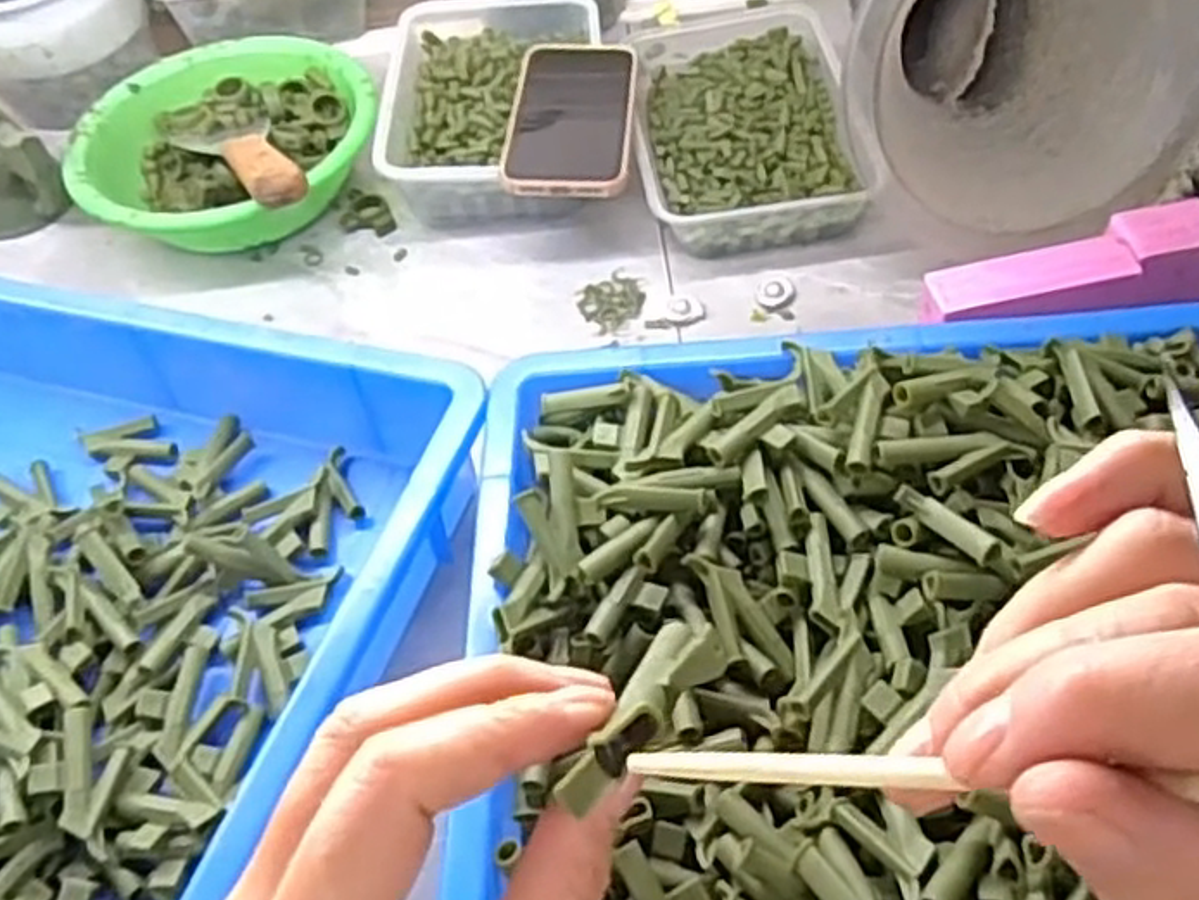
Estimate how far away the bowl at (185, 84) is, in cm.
73.9
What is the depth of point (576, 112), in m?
0.690
